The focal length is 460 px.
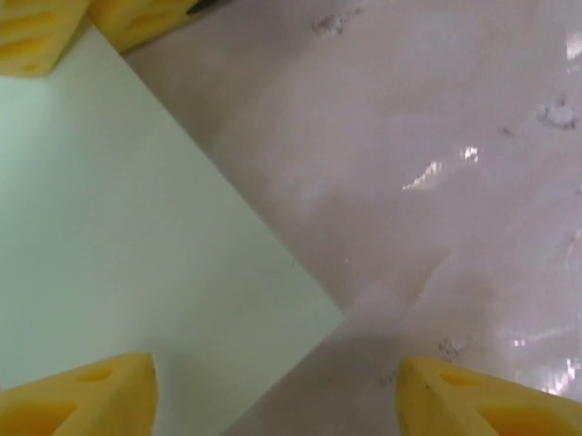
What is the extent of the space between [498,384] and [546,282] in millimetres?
33

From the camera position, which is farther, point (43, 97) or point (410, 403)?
point (43, 97)

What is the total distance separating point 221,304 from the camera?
0.103 meters

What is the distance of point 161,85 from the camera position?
0.120 m

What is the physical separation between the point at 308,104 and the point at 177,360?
6.8cm

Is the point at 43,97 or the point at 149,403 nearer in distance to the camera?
the point at 149,403

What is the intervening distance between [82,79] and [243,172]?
0.047 m

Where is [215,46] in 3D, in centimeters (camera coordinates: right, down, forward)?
(-2.0, -4.5, 11.7)

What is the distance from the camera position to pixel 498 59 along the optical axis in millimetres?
103

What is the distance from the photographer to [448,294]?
104 mm

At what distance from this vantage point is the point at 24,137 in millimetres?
114

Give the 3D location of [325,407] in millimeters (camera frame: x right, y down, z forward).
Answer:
(8, 45, 108)

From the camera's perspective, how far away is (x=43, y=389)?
7.3 centimetres

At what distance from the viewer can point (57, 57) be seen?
105 mm

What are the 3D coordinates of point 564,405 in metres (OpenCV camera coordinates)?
(0.042, 0.029, 0.072)

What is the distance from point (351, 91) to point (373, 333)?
5.7 cm

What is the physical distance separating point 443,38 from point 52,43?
88mm

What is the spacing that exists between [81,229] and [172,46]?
53 millimetres

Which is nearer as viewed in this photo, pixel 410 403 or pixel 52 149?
pixel 410 403

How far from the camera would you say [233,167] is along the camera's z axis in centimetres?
11.5

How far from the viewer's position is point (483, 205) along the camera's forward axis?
0.103m
